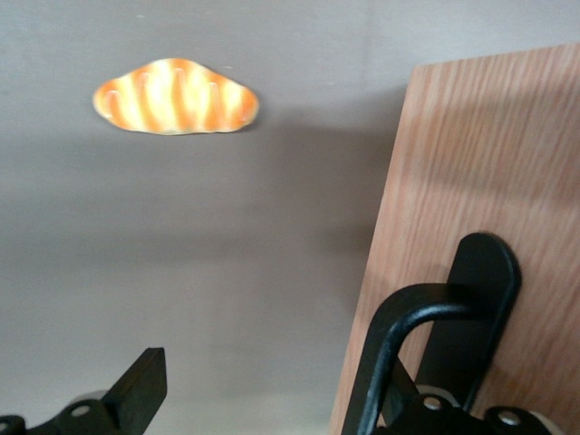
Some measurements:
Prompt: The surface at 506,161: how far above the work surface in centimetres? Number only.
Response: 23.6

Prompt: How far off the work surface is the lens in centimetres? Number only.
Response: 35.5

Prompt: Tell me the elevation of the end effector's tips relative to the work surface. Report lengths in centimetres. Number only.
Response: 21.9

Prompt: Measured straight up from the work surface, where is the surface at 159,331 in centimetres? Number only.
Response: 0.0

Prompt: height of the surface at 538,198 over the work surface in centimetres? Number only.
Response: 25.4

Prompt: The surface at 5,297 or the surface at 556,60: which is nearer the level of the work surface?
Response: surface at 5,297

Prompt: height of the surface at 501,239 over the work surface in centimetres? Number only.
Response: 24.7

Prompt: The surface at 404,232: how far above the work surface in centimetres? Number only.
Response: 18.8

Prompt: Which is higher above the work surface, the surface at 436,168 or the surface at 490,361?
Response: surface at 490,361

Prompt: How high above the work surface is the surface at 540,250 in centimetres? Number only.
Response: 26.2

